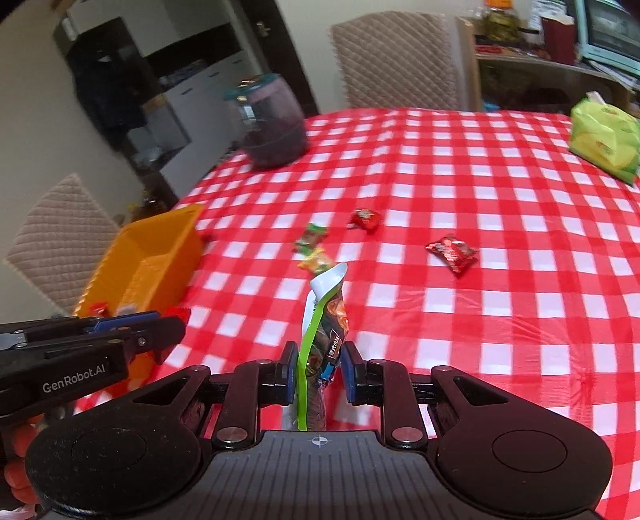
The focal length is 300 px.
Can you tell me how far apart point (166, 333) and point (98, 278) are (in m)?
0.368

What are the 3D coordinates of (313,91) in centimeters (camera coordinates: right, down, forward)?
(-3.3, -94.2, 131.0)

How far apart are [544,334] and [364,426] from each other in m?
0.177

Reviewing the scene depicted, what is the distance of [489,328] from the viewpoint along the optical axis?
232 mm

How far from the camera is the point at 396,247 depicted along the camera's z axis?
0.321 meters

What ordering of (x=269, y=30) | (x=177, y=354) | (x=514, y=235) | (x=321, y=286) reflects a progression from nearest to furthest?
(x=321, y=286), (x=514, y=235), (x=177, y=354), (x=269, y=30)

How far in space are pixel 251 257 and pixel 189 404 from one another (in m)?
0.331

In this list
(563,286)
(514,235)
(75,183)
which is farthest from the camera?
(75,183)

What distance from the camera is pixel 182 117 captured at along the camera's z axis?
1.961m

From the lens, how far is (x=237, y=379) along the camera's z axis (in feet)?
0.275

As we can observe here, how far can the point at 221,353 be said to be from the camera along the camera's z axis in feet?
1.004

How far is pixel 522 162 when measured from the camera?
13.66 inches

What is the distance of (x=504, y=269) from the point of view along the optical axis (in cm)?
26.1

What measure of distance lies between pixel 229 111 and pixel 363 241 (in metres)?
0.349

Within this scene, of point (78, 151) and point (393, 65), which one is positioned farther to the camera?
point (78, 151)

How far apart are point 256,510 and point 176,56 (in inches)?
118.87

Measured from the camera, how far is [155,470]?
4.1 cm

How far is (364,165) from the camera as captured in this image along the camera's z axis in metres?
0.445

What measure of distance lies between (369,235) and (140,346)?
27.1 cm

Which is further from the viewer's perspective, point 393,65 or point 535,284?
point 393,65

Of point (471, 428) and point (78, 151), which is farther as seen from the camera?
point (78, 151)

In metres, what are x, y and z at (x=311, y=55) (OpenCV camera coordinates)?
(-0.044, -1.049, 1.136)

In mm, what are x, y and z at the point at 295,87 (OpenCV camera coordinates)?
(-272, -2060, 2785)
